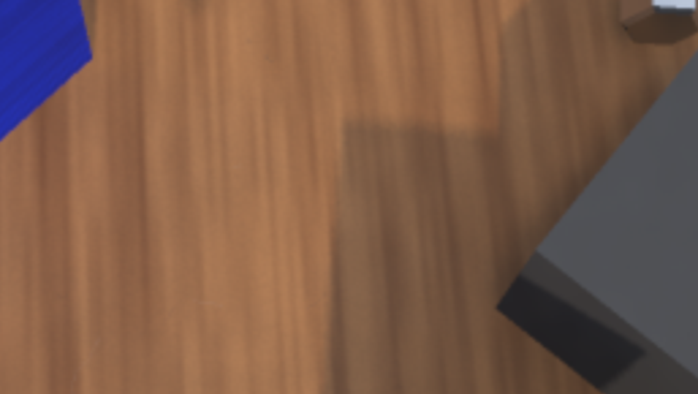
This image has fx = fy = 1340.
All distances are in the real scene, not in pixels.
Q1. Give an estimate of the distance between the spot at pixel column 392, row 148 and the spot at pixel column 240, row 330. A rough figure will do. Tell me briefly.
A1. Just about 5 centimetres.

Q2. need distance the spot at pixel column 362, row 346 to the spot at pixel column 427, row 226
A rough figure will do. Tell me briefly.
A2. Close to 3 centimetres.

Q3. For this image, determine the depth of the spot at pixel column 240, row 330. A rough figure will do. Tell me briefly.
A3. Roughly 26 centimetres from the viewpoint.

Q4. Estimate how far from the lens the spot at pixel column 362, row 346 is. A rough figure will do. Answer in a sentence.
A4. It's roughly 26 centimetres from the lens.

Q5. At what distance from the camera does the spot at pixel column 191, row 172 appear? A rough figure will do. Tell me briefly.
A5. Somewhere near 27 centimetres.

Q6. camera to the spot at pixel column 392, row 148 distance pls
A rough figure will do. Tell me briefly.
A6. Somewhere near 27 centimetres.

Q7. Looking at this photo, what's the depth of the spot at pixel column 427, row 226? A rough figure will do. Answer in a sentence.
A7. It's roughly 27 centimetres from the lens.

